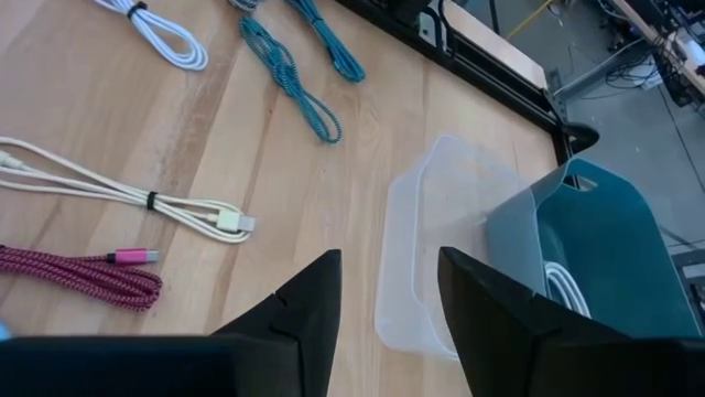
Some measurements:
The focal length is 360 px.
(1) Judge whether pixel (195, 27) lies more than 20 in away from the camera.
Solution: nope
(2) In this picture, how far from the camera is the teal bin located at (596, 243)?
Solution: 18.1 in
(3) Is pixel (551, 58) more than 300 in from where the picture was taken?
Solution: nope
(4) In the actual world, the teal bin located at (596, 243) is how far from pixel (195, 27)?
Solution: 20.9 in
(5) Depth to pixel (445, 265), please.
Solution: 3.8 in
(6) I want to know how far pixel (638, 52) is from the camera.
Solution: 93.2 in
(7) Under 8.9 in from the camera, pixel (345, 103)?
Solution: nope
(8) Guess how far pixel (516, 32) is from the lens.
Solution: 117.3 in
